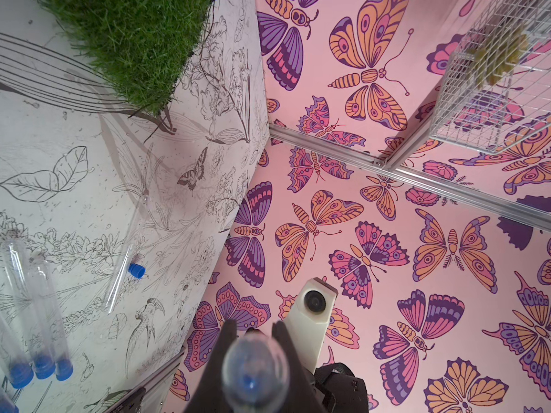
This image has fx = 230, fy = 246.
### 100 millimeters: is the bare tube at column 124, row 257 farther than that from the camera?
yes

### what depth is pixel column 111, row 154 at
approx. 224 millimeters

### What distance separates pixel column 416, row 90 from the camera?
approx. 521 millimeters

### Find the depth of pixel column 432, row 382.
approx. 654 millimeters

### Which is farther from the spot the photo was taken from, pixel column 51, row 20 or pixel column 77, row 85?
pixel column 77, row 85

